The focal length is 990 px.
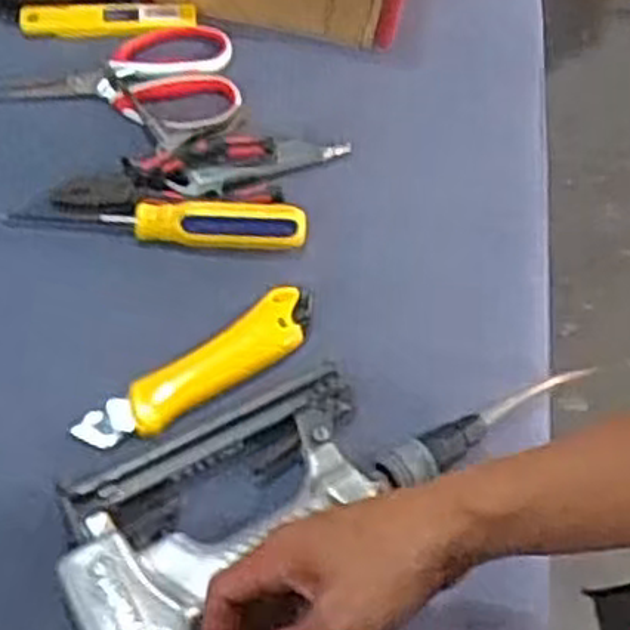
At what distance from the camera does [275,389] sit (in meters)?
0.614

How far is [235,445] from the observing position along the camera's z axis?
59.7cm

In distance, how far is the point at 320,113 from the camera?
734 mm

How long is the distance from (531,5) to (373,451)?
0.501 metres

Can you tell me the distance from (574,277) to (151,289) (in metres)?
1.052

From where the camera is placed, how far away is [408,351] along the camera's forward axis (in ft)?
2.152

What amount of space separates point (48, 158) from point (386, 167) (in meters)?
0.246

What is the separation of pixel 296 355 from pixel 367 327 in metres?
0.056

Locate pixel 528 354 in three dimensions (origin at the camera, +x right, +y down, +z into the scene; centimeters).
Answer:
(14.7, 2.6, 68.7)

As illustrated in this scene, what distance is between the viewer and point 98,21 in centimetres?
76.7

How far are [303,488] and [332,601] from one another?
13.0 centimetres

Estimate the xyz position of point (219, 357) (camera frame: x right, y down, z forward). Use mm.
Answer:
(-59, 25, 624)

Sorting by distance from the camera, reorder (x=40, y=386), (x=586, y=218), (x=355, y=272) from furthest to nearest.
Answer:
(x=586, y=218) → (x=355, y=272) → (x=40, y=386)

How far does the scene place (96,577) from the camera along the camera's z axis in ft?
1.742

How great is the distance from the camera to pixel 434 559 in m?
0.455

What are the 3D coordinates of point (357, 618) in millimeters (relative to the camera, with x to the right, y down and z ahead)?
(19, 133, 457)

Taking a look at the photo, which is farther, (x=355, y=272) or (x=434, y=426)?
(x=355, y=272)

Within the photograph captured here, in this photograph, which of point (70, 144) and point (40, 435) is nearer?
point (40, 435)

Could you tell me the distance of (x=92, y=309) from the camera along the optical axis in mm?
648

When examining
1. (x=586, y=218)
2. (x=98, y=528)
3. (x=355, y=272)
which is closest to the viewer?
(x=98, y=528)

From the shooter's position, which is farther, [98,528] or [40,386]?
[40,386]

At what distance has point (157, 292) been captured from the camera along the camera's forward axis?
66.3 cm

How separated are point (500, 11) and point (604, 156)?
34.93 inches
